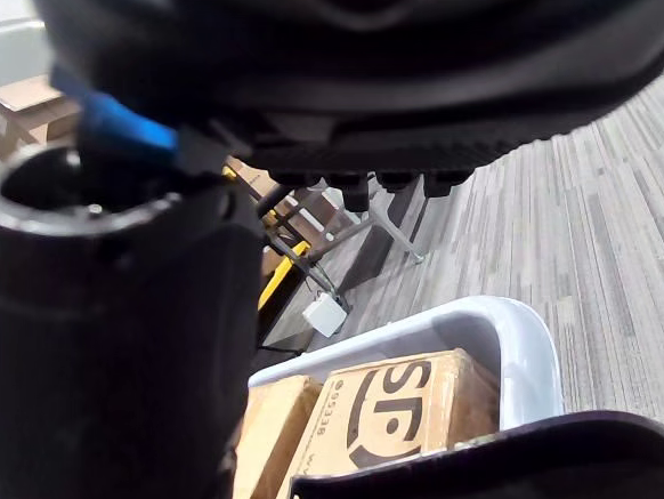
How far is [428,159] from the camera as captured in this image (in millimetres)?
68

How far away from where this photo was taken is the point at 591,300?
2.674 feet

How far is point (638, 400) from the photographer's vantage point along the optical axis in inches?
24.01

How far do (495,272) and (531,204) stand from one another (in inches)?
12.97

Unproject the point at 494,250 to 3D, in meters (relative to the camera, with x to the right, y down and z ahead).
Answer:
(0.594, 0.006, 1.235)

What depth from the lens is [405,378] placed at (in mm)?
240

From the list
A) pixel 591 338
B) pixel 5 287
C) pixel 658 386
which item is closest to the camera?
pixel 5 287

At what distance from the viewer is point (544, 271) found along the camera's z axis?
98.8cm

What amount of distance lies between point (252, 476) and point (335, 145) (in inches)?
11.96

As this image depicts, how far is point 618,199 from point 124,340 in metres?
1.27

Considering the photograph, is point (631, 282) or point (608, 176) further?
point (608, 176)

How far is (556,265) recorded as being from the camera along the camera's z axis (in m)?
0.97

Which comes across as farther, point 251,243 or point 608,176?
point 608,176

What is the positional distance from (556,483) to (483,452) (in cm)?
2.8

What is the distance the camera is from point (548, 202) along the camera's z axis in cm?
119.9

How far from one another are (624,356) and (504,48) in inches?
34.97

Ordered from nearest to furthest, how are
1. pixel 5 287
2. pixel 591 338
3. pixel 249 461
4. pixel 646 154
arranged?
1. pixel 5 287
2. pixel 249 461
3. pixel 591 338
4. pixel 646 154

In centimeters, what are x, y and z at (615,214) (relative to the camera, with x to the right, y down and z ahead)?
(80.0, -9.9, 94.0)

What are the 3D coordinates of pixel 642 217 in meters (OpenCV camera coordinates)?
(0.813, -0.083, 0.867)

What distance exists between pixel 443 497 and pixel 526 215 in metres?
1.31

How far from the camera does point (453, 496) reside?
143mm

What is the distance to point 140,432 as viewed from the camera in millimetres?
51

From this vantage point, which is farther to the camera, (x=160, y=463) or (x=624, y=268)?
(x=624, y=268)
